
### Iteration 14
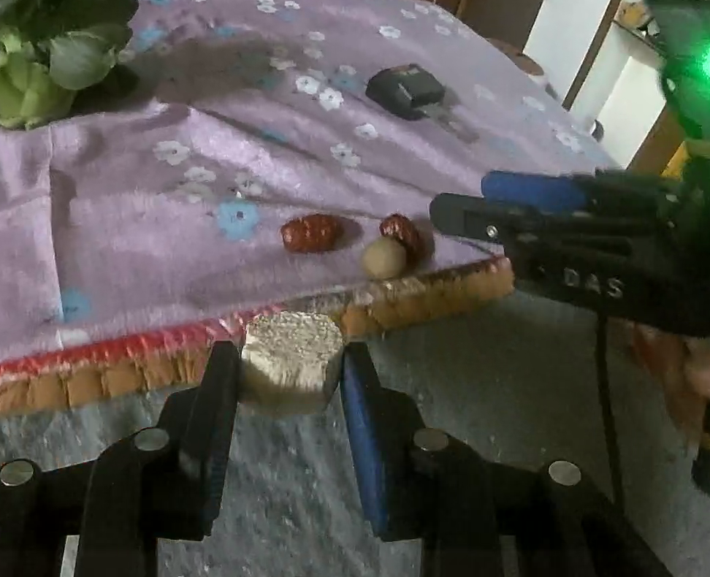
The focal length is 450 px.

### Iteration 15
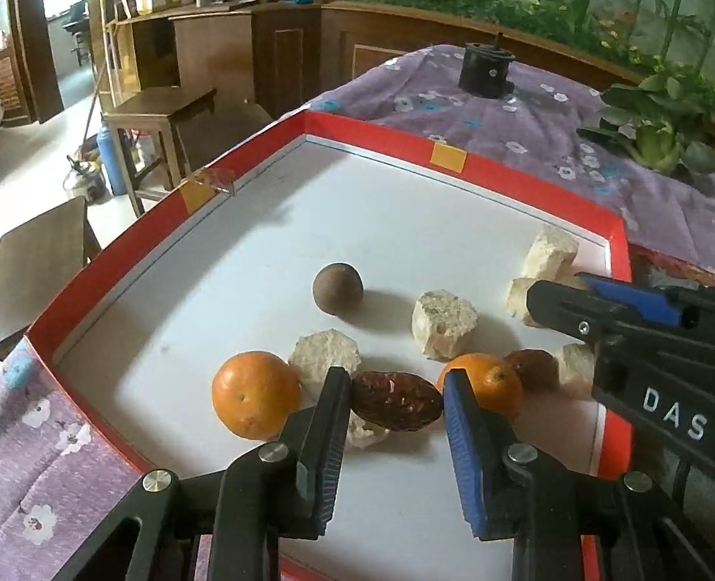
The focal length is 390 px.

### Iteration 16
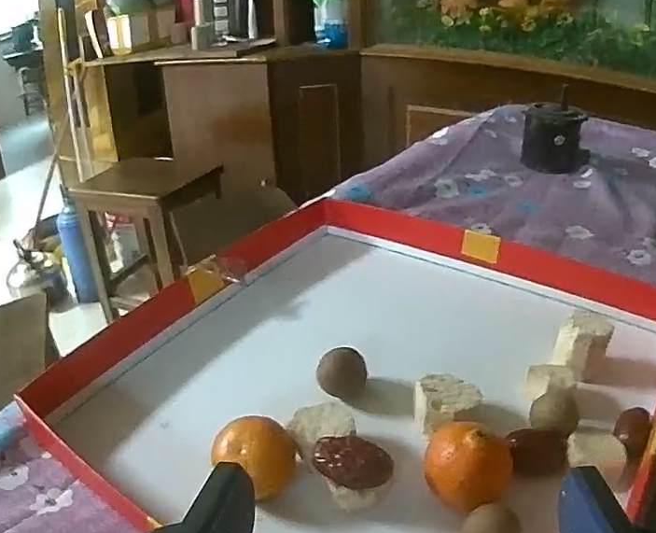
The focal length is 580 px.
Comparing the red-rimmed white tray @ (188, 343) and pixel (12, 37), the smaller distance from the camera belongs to the red-rimmed white tray @ (188, 343).
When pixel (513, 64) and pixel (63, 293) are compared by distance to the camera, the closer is pixel (513, 64).
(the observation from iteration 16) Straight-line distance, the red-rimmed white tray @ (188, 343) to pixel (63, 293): 178.0 centimeters.
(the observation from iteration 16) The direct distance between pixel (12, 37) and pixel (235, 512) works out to 468.0 centimeters.
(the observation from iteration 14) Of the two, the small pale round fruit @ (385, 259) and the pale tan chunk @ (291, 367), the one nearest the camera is the pale tan chunk.
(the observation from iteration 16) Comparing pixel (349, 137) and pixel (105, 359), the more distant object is pixel (349, 137).
